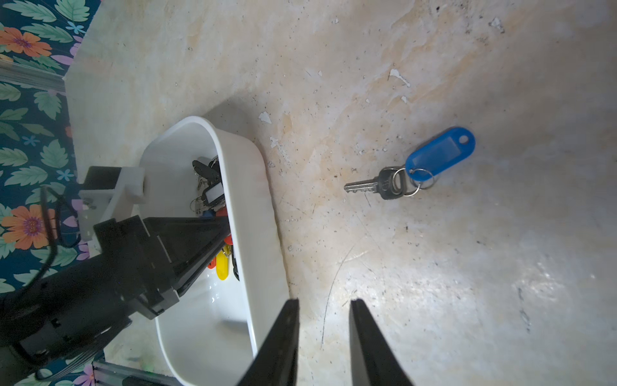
- I need to center on the blue tag. Shift left or right?
- right
- In camera terms, does the TCP go up or down to point at the blue tag?
- up
- How much reach is still needed along the approach axis to get level with the blue tag?
- ~8.7 centimetres
